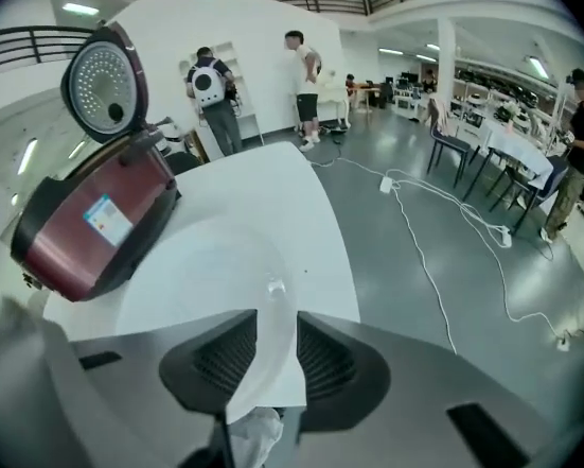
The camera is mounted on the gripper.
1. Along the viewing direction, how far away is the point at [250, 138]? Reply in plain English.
The point at [250, 138] sits 116.0 inches from the camera.
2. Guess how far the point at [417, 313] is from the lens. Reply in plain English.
From the lens, the point at [417, 313] is about 26.9 inches away.
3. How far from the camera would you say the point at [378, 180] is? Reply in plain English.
The estimated depth of the point at [378, 180] from the camera is 57.2 inches.
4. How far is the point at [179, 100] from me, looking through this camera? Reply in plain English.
The point at [179, 100] is at a depth of 75.4 inches.
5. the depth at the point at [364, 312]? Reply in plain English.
In this image, the depth of the point at [364, 312] is roughly 29.4 inches.
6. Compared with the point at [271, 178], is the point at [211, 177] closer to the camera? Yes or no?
No
